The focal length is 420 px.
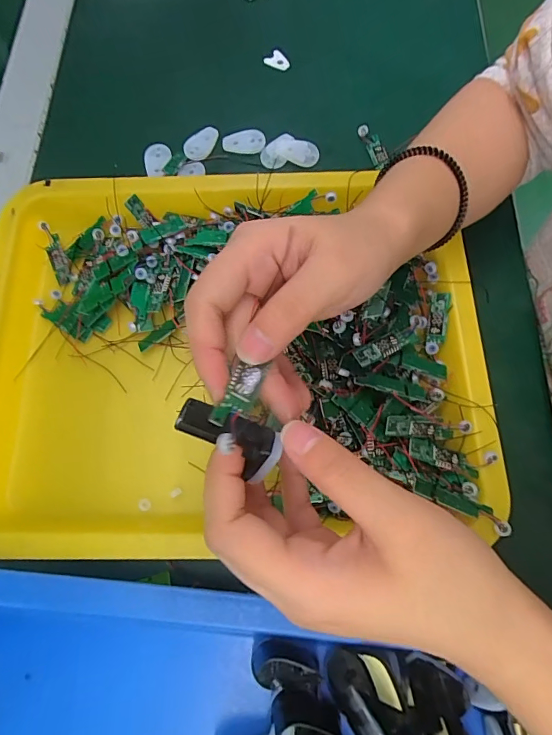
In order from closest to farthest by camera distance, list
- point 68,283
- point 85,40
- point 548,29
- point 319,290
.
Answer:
point 319,290 < point 548,29 < point 68,283 < point 85,40

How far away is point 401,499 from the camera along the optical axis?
14.8 cm

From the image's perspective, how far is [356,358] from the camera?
0.265 meters

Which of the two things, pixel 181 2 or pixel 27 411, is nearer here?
pixel 27 411

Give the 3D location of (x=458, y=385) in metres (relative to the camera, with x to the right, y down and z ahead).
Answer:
(0.113, 0.011, 0.273)

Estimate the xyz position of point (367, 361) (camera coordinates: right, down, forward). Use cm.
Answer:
(5.5, -0.4, 26.5)

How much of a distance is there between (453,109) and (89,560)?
1.168 ft

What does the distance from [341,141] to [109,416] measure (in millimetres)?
295

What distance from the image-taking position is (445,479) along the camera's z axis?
9.99 inches

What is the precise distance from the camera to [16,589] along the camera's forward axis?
0.218 meters

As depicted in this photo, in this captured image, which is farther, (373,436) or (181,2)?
(181,2)

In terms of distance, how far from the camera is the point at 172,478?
273 mm

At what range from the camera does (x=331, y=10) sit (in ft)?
1.431

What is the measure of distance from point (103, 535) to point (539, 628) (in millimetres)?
207

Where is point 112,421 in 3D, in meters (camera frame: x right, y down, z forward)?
(-0.113, 0.037, 0.285)

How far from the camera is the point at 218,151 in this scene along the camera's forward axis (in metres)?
0.354

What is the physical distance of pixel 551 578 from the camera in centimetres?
26.8

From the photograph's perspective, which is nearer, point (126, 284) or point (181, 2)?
point (126, 284)

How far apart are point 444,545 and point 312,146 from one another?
1.062 ft

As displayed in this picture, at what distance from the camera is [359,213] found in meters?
0.211

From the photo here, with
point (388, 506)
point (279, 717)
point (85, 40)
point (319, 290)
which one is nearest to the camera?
point (388, 506)

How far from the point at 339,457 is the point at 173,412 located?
0.161 m

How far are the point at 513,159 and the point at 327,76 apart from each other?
217 millimetres
